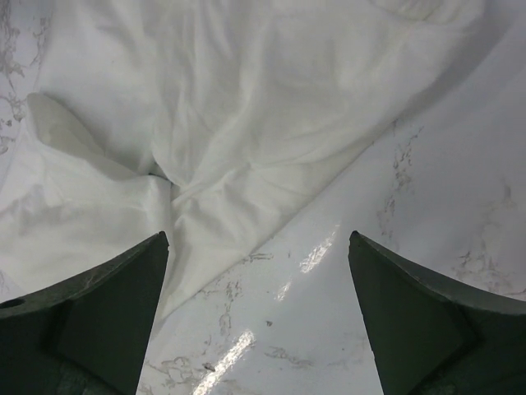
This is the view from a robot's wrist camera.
In this image, is the white cloth at (252, 99) less than 13 centimetres from the tips of the fingers?
=> yes
